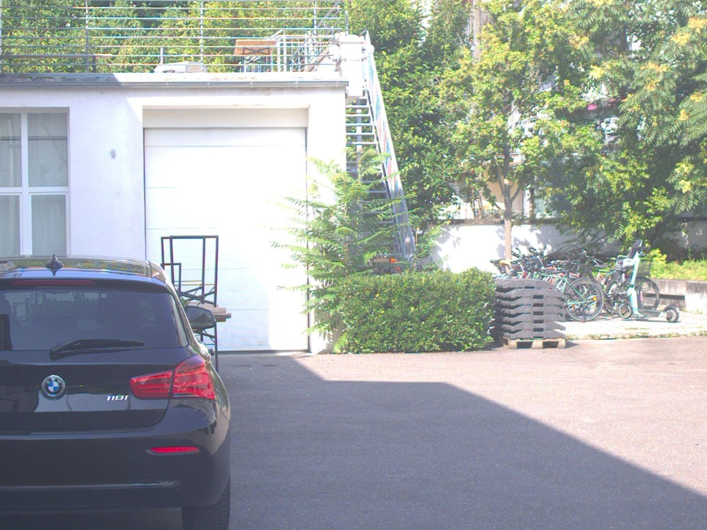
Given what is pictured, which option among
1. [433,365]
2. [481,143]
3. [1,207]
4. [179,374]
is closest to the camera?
[179,374]

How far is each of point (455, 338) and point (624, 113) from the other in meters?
13.6

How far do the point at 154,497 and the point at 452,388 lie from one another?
373 inches

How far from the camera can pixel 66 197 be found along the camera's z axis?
23.8m

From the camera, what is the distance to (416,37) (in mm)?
35417

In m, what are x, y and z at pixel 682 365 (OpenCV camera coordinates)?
(4.04, 1.23, 19.95)

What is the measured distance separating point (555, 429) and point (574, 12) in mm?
18149

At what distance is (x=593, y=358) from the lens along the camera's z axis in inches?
826

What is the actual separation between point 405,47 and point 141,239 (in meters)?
13.5

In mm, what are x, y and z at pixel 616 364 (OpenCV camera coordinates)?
(3323, 1246, 20510)

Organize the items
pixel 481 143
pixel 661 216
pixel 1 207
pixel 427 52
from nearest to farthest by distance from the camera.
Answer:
1. pixel 1 207
2. pixel 481 143
3. pixel 661 216
4. pixel 427 52

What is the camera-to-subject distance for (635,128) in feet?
106

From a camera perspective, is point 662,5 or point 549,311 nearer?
point 549,311

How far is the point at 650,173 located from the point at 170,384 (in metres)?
24.6

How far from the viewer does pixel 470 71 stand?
29942mm

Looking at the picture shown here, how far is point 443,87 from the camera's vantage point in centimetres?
3561

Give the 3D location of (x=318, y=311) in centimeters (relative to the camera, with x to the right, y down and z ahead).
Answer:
(-52, 69, 2397)

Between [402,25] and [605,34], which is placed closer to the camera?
[605,34]

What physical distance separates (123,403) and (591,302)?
20.0 meters

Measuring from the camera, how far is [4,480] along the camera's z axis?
23.7ft

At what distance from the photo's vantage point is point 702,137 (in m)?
30.0

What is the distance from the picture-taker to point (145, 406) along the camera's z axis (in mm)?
7496

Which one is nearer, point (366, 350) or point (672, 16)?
point (366, 350)
